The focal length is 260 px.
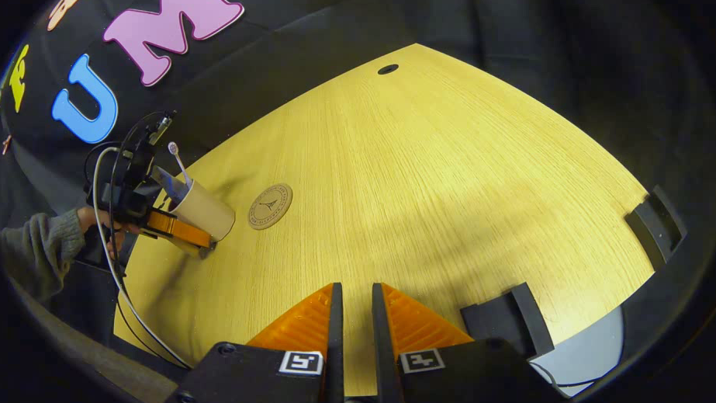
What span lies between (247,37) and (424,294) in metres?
0.697

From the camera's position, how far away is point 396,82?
449mm

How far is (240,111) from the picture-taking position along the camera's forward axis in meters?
0.642

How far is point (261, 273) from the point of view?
0.282m

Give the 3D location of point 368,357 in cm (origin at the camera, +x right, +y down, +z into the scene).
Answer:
(1.0, 14.1, 16.2)

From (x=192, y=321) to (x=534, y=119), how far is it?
1.832 ft

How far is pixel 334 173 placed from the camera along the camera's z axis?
346mm

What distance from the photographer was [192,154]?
709 millimetres

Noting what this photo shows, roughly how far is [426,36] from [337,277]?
734 mm

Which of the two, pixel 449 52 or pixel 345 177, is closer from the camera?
pixel 345 177

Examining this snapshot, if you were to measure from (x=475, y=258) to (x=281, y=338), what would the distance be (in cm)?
15.2

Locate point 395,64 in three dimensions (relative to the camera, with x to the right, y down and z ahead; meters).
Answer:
(0.097, -0.378, 0.519)

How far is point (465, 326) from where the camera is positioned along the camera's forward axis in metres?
0.137

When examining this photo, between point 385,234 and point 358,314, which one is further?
point 385,234

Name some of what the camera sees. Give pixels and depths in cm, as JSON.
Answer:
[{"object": "cup", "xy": [205, 209], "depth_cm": 34.3}, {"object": "coaster", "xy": [270, 206], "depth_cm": 36.5}]

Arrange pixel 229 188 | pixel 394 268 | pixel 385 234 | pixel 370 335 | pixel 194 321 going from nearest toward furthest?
1. pixel 370 335
2. pixel 394 268
3. pixel 385 234
4. pixel 194 321
5. pixel 229 188

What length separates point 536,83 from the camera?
1.503ft

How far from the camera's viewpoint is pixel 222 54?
0.469 meters
